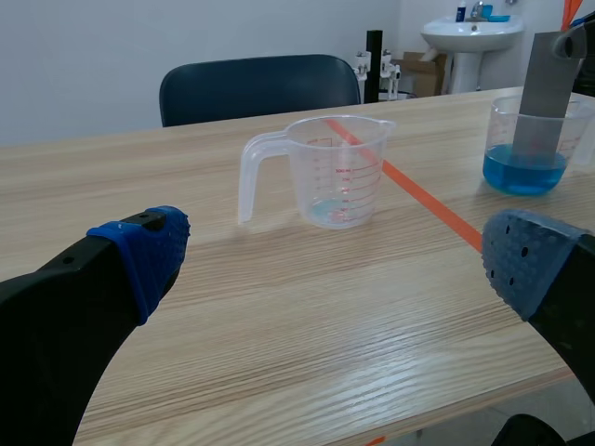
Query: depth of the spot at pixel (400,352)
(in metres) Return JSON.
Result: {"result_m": 0.226}
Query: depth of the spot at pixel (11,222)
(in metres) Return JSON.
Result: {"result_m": 0.379}
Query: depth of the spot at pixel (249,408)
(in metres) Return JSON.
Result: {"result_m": 0.198}
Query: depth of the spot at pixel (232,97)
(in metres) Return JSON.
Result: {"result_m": 0.771}
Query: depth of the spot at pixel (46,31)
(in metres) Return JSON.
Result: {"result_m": 1.566}
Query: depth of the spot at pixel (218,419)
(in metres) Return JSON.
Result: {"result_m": 0.193}
